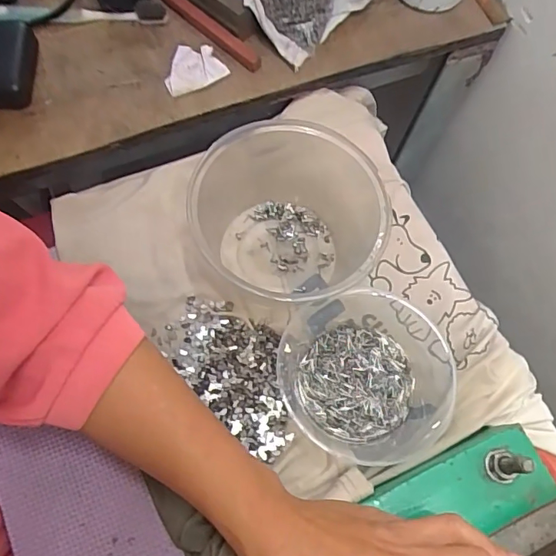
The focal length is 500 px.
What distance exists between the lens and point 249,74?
0.445 m

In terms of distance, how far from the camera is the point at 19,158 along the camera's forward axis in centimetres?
40.7

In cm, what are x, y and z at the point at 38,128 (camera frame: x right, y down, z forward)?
(-20.0, -12.4, 41.6)

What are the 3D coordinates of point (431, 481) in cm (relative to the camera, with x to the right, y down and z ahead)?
(9.9, 13.0, 31.6)

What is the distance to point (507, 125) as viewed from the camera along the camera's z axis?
58.5 centimetres

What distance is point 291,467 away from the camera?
349mm

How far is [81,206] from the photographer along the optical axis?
1.379 feet

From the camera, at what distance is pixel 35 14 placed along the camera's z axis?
43.6cm

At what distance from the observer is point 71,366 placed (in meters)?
0.282

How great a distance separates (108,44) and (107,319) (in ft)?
0.913

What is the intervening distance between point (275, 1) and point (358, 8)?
90 mm

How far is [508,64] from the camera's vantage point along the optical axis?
51.6cm

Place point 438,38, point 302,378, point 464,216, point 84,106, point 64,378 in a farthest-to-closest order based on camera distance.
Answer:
1. point 464,216
2. point 438,38
3. point 84,106
4. point 302,378
5. point 64,378

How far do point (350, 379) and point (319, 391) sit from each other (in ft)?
0.086

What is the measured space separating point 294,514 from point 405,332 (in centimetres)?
19.2

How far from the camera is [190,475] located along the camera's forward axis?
0.891ft

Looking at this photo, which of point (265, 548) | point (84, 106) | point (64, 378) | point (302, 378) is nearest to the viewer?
point (265, 548)

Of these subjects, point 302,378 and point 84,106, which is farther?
point 84,106

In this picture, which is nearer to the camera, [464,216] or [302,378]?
[302,378]

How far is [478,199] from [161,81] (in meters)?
0.443

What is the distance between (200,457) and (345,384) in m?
0.138

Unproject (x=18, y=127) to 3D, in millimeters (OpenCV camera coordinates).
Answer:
(-216, -125, 414)
